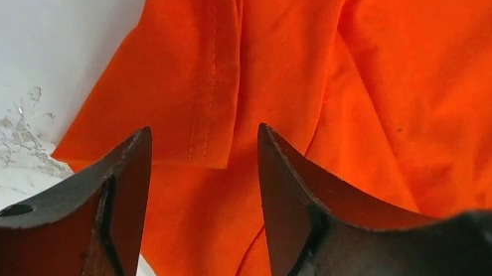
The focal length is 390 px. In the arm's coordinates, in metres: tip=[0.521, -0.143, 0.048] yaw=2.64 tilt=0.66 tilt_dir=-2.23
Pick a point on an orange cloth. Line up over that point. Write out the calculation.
Orange cloth: pixel (317, 13)
Going straight down, the gripper lands at: (197, 118)
Gap right in the image ≈ 0.051 m
Gap up in the image ≈ 0.044 m
Image right, in the arm's axes = (cos(yaw), sin(yaw)) = (cos(2.64), sin(2.64)) = (-0.877, 0.481)
Image up, in the arm's axes = (-sin(yaw), cos(yaw)) = (-0.481, -0.877)
Move = gap right · image right + gap up · image up = 0.051 · (-0.877, 0.481) + 0.044 · (-0.481, -0.877) = (-0.066, -0.014) m
Target = tip + move = (0.521, -0.143) + (-0.066, -0.014) = (0.455, -0.157) m
Distance to move = √((-0.066)² + (-0.014)²) = 0.067 m
Lined up already (within 0.02 m)? 0.067 ≥ 0.02, so no
